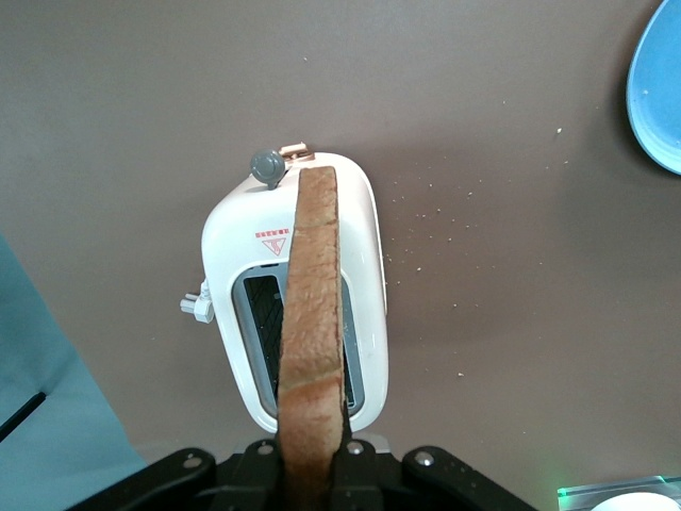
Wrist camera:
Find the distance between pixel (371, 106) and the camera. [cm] 40.4
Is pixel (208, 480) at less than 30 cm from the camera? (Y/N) Y
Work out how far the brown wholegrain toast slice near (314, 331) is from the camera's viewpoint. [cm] 12.5
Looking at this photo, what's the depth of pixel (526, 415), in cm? 54.2
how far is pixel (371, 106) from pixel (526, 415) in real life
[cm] 43.8
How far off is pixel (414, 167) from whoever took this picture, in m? 0.425
